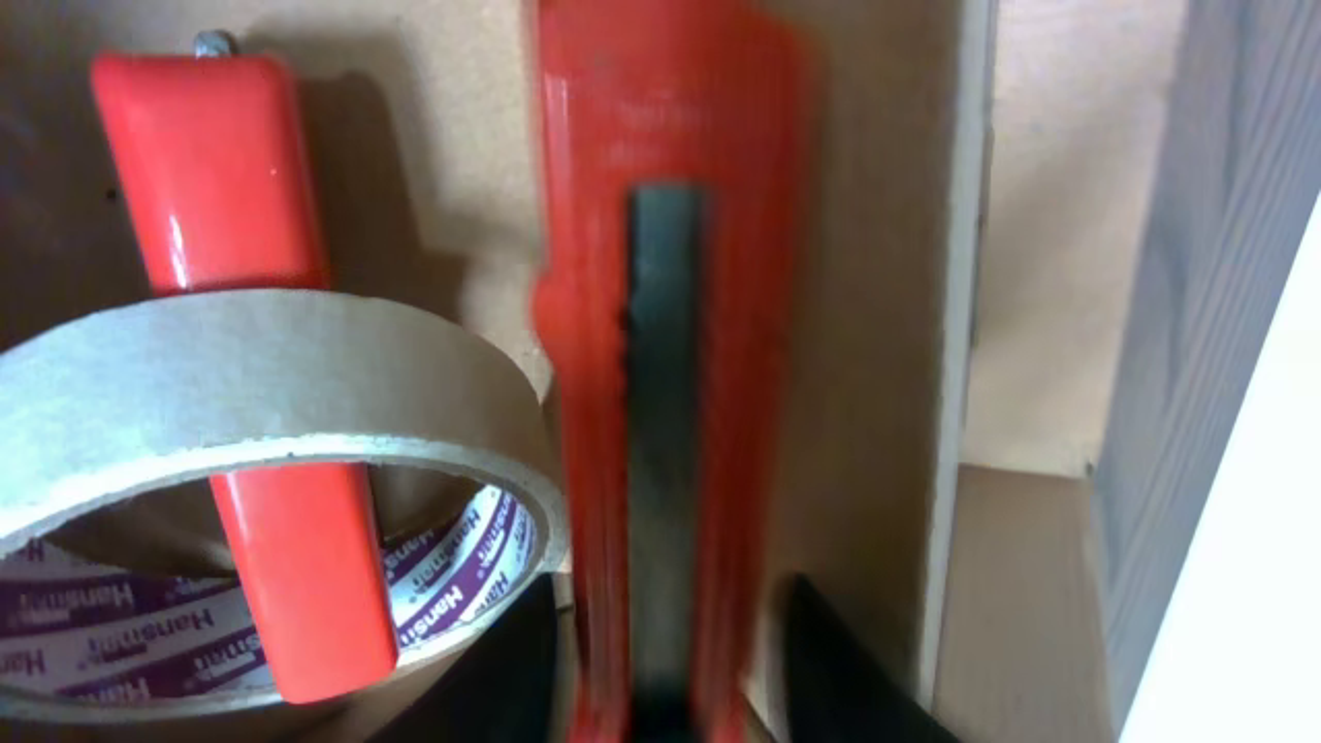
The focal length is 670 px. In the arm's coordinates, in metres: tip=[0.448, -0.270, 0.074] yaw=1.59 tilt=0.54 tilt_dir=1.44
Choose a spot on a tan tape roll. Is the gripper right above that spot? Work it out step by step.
Tan tape roll: at (186, 389)
Spot straight below the gripper: (578, 492)
Gap right in the image ≈ -0.048 m
Gap up in the image ≈ 0.033 m
Image right, in the arm's axes = (cos(yaw), sin(yaw)) = (cos(1.59), sin(1.59)) = (-0.019, 1.000)
Image up, in the arm's axes = (-sin(yaw), cos(yaw)) = (-1.000, -0.019)
Move = gap right * image right + gap up * image up = -0.048 * (-0.019, 1.000) + 0.033 * (-1.000, -0.019) = (-0.032, -0.049) m
Goal = tip + move = (0.448, -0.270) + (-0.032, -0.049) = (0.416, -0.319) m
Length of the move = sqrt((-0.032)^2 + (-0.049)^2) = 0.059 m
Lined up (within 0.02 m)? 0.059 >= 0.02, so no
